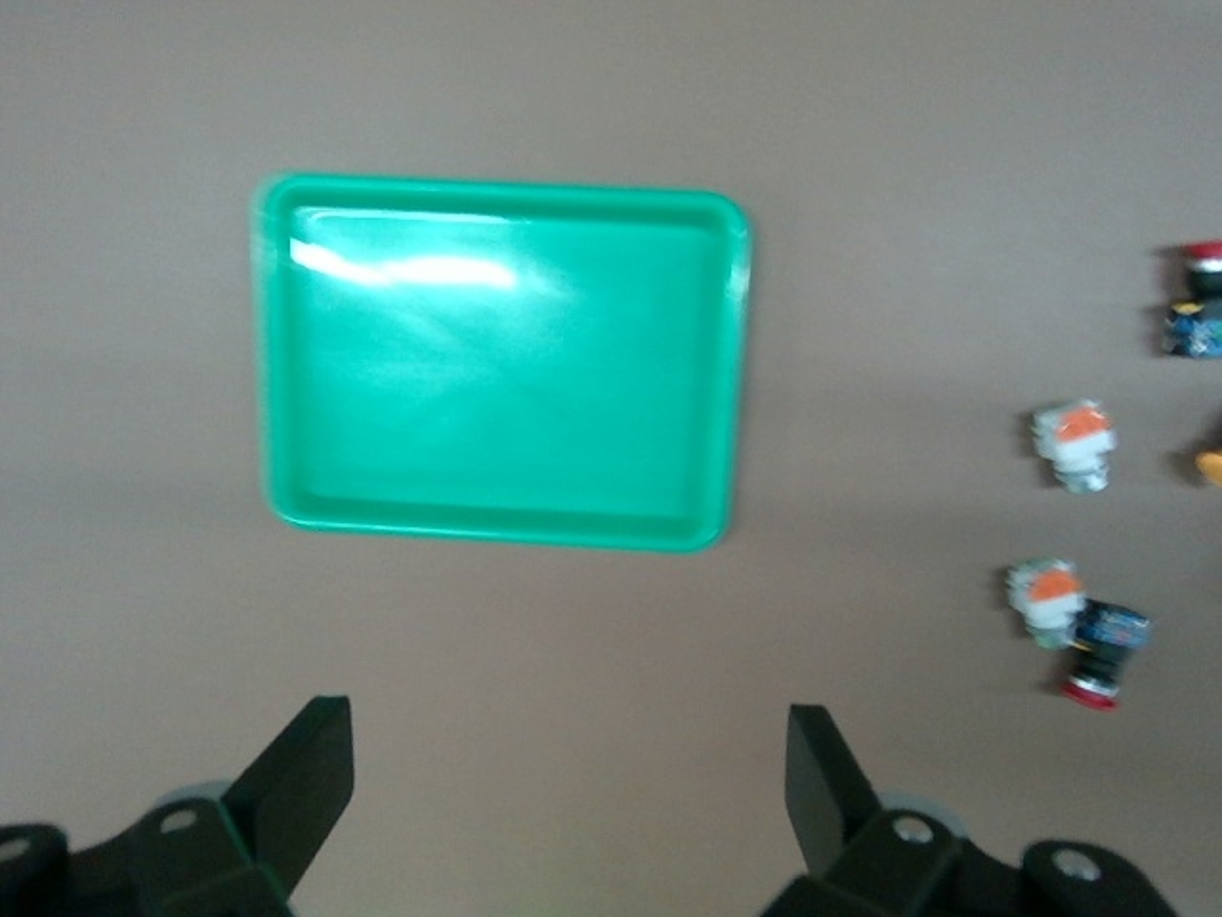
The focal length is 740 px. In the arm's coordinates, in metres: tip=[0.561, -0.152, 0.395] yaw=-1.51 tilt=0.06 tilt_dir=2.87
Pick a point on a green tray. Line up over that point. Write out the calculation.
Green tray: at (506, 363)
Where the gripper would land: (614, 471)
Error right in the image ≈ -0.077 m
Error up in the image ≈ 0.082 m
Image right, in the arm's axes = (cos(yaw), sin(yaw)) = (cos(-1.51), sin(-1.51)) = (0.061, -0.998)
Image up, in the arm's axes = (-sin(yaw), cos(yaw)) = (0.998, 0.061)
Move = error right × image right + error up × image up = -0.077 × (0.061, -0.998) + 0.082 × (0.998, 0.061) = (0.077, 0.082) m
Goal = tip + move = (0.561, -0.152) + (0.077, 0.082) = (0.638, -0.070) m
Distance to move = √(0.077² + 0.082²) = 0.112 m
Lined up before the move (within 0.02 m)? 0.112 ≥ 0.02, so no
